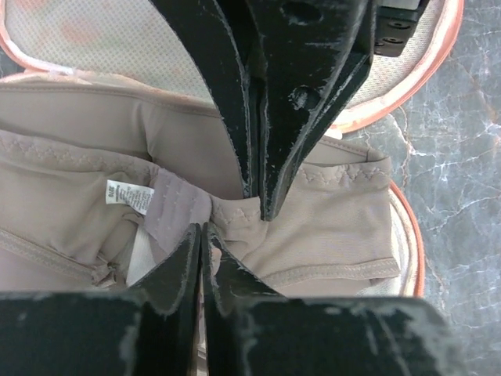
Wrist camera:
Please estimate the fingertips' distance from the small label @ column 132, row 195. [cm] Use a full sentence.
Answer:
Measured at the fingertips, my distance to the small label @ column 132, row 195 is 5.8 cm.
